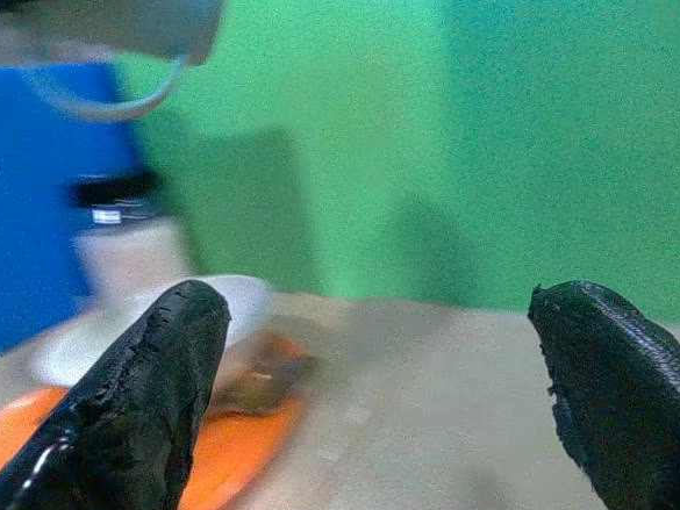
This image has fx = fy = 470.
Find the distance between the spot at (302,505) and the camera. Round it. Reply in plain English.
The camera is separated from the spot at (302,505) by 26 centimeters.

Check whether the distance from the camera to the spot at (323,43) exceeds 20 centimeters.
yes

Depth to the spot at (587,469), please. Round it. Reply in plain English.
In camera coordinates, the spot at (587,469) has a depth of 8 centimeters.

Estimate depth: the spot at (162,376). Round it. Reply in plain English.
The image puts the spot at (162,376) at a depth of 7 centimeters.

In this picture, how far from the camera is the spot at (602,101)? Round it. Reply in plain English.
The estimated depth of the spot at (602,101) from the camera is 30 centimeters.

